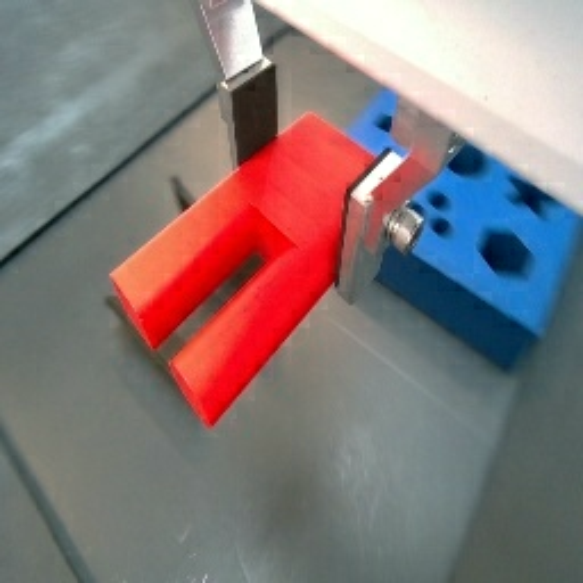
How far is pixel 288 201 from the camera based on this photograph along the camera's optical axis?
0.13m

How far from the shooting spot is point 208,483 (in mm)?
282

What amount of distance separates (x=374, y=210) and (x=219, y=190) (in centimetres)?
6.0

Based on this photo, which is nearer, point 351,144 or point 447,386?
point 351,144

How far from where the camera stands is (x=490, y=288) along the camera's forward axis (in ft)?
0.95

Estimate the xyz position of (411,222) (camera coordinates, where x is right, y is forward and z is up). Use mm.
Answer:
(37, 105, 15)

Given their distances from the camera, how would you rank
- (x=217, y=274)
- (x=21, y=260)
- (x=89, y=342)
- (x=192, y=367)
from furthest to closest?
1. (x=21, y=260)
2. (x=89, y=342)
3. (x=217, y=274)
4. (x=192, y=367)

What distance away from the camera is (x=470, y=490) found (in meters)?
0.27

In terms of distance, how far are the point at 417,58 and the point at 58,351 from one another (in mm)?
389

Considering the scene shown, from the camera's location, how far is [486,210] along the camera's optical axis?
1.076 feet

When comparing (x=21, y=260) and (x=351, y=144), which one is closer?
(x=351, y=144)

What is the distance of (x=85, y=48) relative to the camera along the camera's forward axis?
46.8 cm

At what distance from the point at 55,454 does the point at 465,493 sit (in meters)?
0.34

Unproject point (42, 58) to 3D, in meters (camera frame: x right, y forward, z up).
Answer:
(-0.305, 0.443, 0.220)

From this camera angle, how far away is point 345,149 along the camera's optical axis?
0.14m

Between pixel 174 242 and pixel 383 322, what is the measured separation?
10.14 inches

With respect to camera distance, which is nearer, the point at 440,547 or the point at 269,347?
the point at 269,347

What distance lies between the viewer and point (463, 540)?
0.25 m

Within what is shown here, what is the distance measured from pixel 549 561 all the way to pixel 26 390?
1.379ft

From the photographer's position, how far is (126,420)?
1.026 ft

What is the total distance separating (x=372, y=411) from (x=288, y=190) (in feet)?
0.69

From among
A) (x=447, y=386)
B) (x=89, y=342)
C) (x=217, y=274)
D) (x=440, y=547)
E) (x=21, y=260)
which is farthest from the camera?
(x=21, y=260)

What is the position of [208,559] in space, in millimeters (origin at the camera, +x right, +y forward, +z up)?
(-56, 257, -147)
